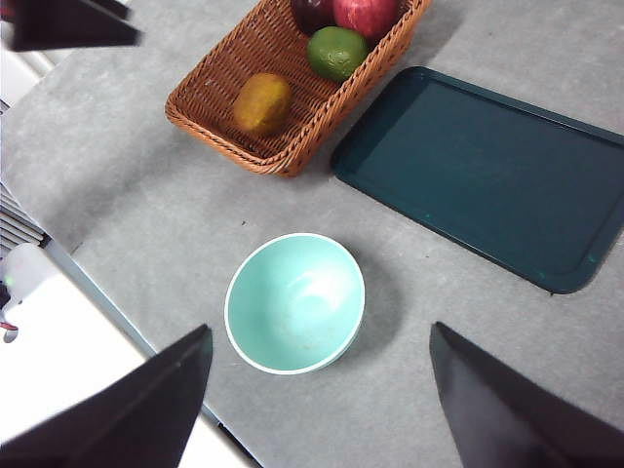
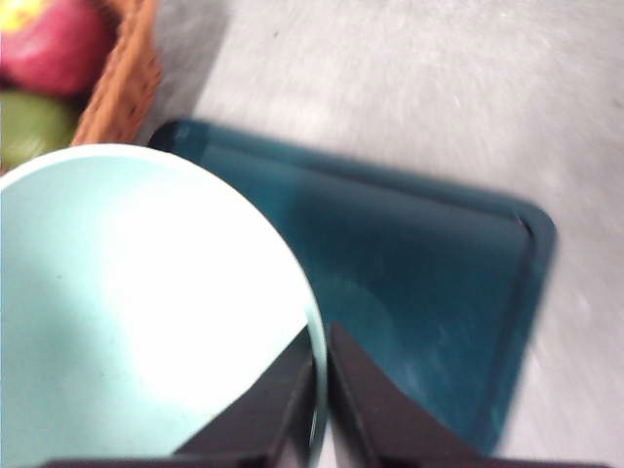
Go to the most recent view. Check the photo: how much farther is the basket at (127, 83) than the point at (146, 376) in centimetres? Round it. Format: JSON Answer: {"value_cm": 10}
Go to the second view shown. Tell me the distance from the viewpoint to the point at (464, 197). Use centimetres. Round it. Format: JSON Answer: {"value_cm": 26}
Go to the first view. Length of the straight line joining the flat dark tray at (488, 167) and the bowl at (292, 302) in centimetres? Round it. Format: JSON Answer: {"value_cm": 23}
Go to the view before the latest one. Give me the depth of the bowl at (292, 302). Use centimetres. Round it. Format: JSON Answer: {"value_cm": 41}
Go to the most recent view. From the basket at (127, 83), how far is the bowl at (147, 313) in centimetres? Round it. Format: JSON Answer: {"value_cm": 16}
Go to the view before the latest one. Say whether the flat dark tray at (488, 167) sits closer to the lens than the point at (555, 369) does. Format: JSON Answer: {"value": false}
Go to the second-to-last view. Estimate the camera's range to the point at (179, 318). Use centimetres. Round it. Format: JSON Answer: {"value_cm": 44}
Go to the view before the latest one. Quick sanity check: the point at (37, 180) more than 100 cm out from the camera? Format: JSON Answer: {"value": false}
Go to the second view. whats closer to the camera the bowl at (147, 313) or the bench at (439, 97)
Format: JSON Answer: {"value": "bowl"}
